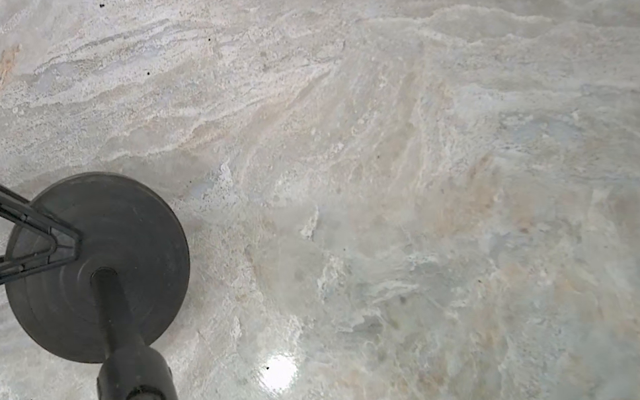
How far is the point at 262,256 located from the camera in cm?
34.1

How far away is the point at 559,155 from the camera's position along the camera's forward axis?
404mm

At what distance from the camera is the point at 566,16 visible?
0.453 metres

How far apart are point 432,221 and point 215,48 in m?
0.224

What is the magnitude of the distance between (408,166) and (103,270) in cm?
24.6

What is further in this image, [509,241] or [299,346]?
[509,241]

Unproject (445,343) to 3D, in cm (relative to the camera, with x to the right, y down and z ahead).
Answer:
(8.1, 9.3, 33.7)

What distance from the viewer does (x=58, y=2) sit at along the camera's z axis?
41.1 cm

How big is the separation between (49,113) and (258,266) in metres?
0.231

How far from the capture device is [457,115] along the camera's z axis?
1.339 ft

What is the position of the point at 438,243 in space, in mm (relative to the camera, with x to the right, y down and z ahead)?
(79, 32, 364)

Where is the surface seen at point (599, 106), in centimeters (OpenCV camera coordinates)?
(19.0, -5.7, 42.4)

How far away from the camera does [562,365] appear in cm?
34.3

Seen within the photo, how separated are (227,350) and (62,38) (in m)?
0.315

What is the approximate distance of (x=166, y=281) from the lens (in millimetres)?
249

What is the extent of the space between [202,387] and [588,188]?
30.3 cm

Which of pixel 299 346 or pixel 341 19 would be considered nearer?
pixel 299 346

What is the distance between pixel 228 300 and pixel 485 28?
0.961ft

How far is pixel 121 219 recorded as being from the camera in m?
0.237

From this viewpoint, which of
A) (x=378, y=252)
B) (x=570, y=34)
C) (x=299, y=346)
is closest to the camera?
(x=299, y=346)

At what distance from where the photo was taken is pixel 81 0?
1.359ft

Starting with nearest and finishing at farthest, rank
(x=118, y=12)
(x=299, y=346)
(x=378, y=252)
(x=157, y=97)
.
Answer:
(x=299, y=346), (x=378, y=252), (x=157, y=97), (x=118, y=12)

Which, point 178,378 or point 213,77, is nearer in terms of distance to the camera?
point 178,378
